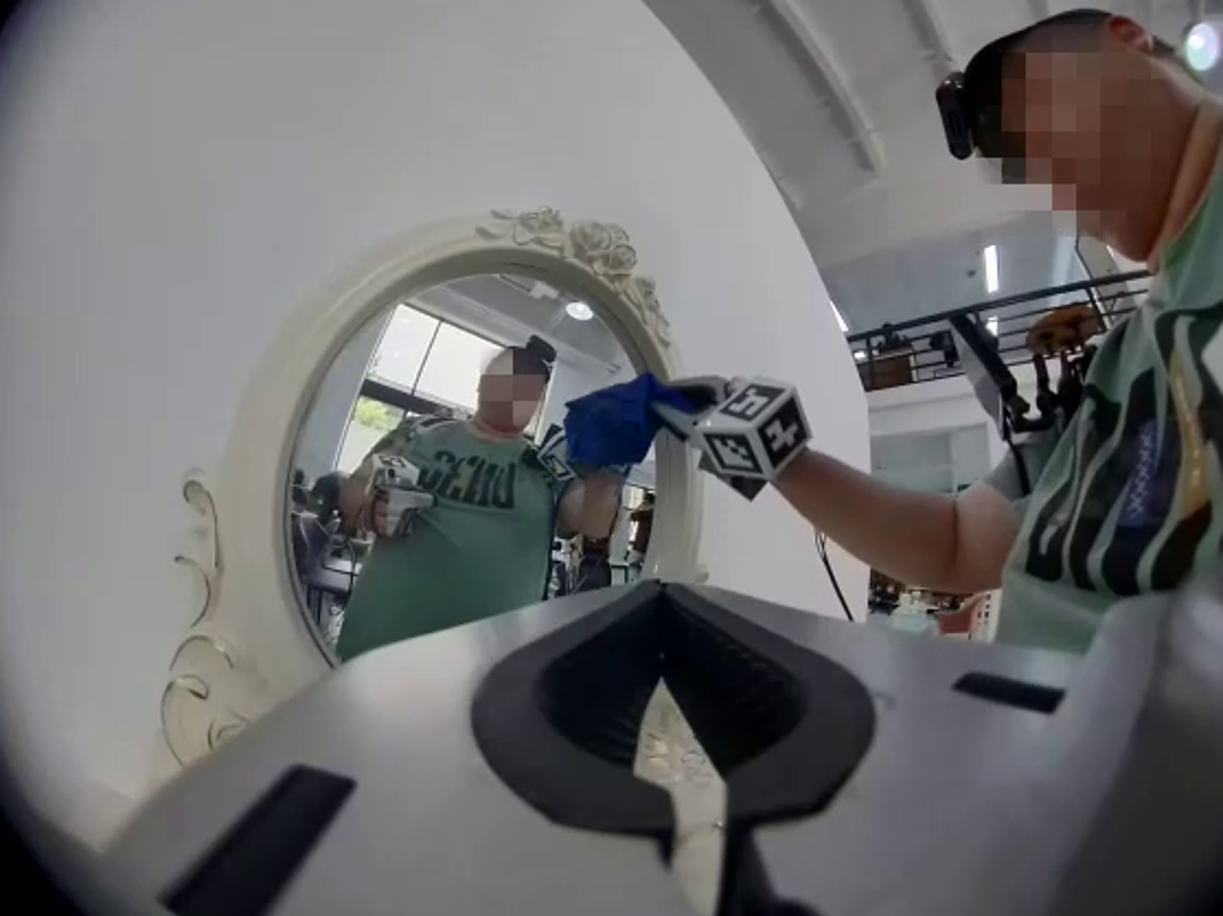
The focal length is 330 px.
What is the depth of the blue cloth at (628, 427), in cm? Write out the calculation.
Real size ≈ 10.0 cm
Edges: (614, 387), (641, 461)
Apparent size = sqrt((641 - 614)^2 + (461 - 387)^2) = 79 px
Distance from the camera = focal length * real size / apparent size = 330 * 10.0 / 79 = 41.8 cm
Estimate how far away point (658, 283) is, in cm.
53.2
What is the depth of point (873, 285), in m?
4.528
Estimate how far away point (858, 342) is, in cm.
385.9
